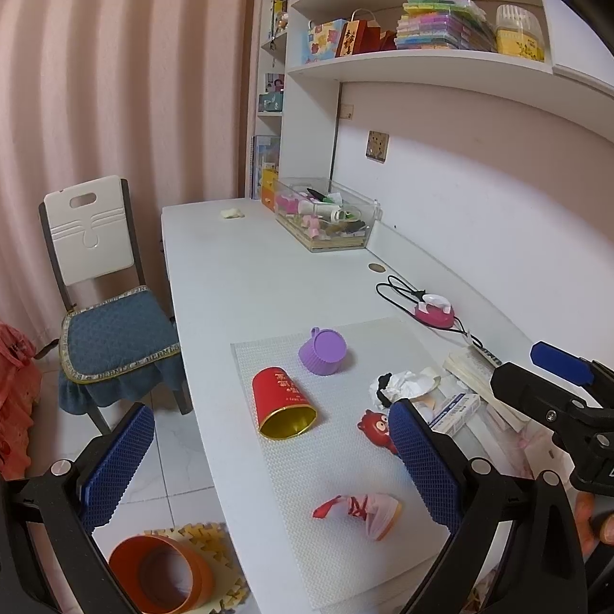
(1) Grasp planning: width of the purple cup? Use cm. Digits only.
Solution: 6.2
(2) Is the red figurine farther from the camera than the white mat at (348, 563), or is it the other way around?
Solution: red figurine
(3) Please tell me whether the purple cup or the blue cushion is farther from the camera.
Solution: blue cushion
